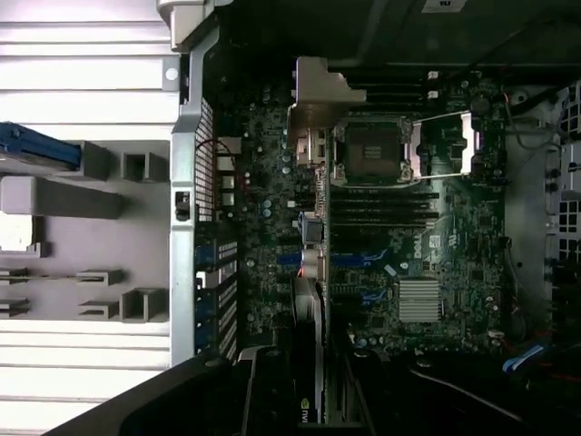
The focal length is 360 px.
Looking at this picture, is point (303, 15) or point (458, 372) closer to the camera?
point (458, 372)

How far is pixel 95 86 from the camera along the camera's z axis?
0.42m

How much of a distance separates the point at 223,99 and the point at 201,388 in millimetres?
323

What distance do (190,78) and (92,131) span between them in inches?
8.97

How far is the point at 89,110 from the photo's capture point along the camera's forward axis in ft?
1.37

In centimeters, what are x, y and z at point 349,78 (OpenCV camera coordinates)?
(6.5, -15.6, 38.7)

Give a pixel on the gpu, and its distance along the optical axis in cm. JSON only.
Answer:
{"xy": [309, 300], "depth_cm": 14.7}

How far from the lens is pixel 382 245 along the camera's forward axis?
385 mm

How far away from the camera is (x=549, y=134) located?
392 mm

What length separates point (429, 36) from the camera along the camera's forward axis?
323mm

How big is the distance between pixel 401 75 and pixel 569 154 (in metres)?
0.17

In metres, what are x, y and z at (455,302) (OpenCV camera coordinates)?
(0.178, 0.086, 0.382)

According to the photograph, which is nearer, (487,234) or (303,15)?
(303,15)

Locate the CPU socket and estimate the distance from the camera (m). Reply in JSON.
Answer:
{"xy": [377, 149], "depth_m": 0.384}

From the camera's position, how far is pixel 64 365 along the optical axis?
1.353 feet

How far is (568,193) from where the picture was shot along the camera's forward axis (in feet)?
1.03

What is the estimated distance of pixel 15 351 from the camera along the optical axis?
42.0cm

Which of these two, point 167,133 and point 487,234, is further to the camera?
point 167,133

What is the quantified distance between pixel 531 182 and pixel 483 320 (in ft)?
0.54
